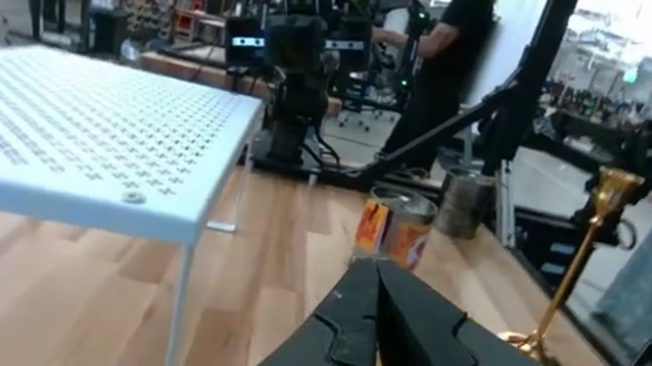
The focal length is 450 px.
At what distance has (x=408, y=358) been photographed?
72 millimetres

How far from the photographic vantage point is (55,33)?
150.76 inches

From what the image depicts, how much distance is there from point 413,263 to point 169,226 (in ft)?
1.221

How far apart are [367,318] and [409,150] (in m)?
0.766

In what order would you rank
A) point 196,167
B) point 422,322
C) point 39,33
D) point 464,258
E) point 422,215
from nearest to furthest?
1. point 422,322
2. point 196,167
3. point 422,215
4. point 464,258
5. point 39,33

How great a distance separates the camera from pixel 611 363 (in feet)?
1.526

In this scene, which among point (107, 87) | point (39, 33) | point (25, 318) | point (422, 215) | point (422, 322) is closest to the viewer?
point (422, 322)

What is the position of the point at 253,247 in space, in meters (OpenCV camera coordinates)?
(-0.085, 0.076, 0.518)

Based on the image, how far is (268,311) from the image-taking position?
402 millimetres

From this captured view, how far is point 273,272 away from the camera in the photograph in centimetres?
47.4

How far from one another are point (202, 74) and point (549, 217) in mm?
1614

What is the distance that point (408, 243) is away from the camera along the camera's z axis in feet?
1.599

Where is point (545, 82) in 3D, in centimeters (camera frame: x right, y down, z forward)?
(38.7, -17.6, 78.6)

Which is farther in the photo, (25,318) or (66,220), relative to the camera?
(25,318)

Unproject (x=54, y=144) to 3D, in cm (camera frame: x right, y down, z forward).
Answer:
(-14.3, -2.0, 23.7)

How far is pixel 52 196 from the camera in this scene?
0.605 ft

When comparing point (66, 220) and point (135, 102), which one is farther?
point (135, 102)

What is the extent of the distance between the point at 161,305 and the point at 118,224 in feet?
0.713

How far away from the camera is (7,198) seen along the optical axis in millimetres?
183

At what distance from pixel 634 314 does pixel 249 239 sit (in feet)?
9.501

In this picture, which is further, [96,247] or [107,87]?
[96,247]

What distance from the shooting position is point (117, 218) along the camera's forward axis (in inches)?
7.41

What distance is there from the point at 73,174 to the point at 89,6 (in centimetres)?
421.9
